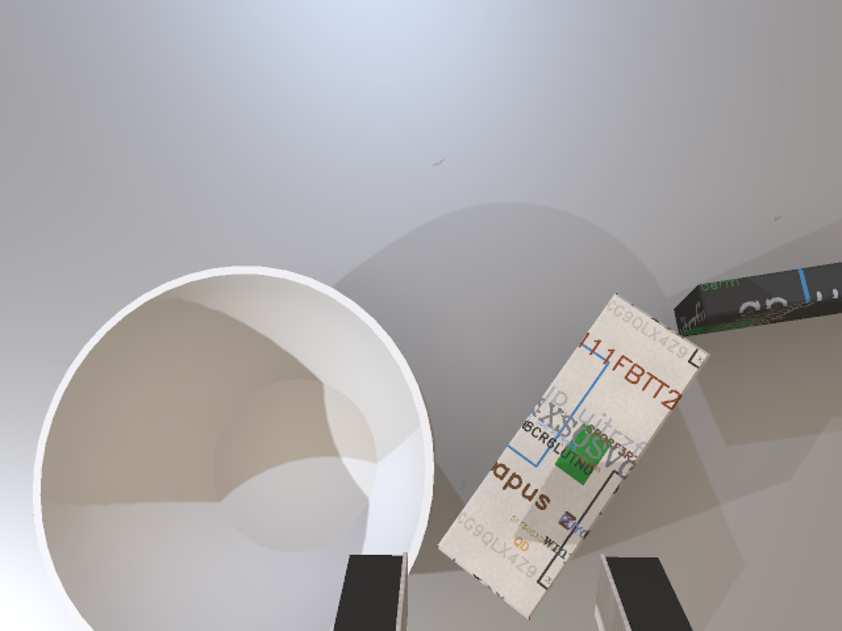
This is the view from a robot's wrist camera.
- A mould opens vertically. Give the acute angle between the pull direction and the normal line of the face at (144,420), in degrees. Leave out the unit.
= 60
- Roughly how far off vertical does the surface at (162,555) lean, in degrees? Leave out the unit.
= 31
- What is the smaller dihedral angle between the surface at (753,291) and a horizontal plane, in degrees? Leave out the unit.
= 0
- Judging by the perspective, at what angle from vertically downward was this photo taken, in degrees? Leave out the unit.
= 14
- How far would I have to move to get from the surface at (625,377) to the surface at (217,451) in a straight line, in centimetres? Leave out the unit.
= 15
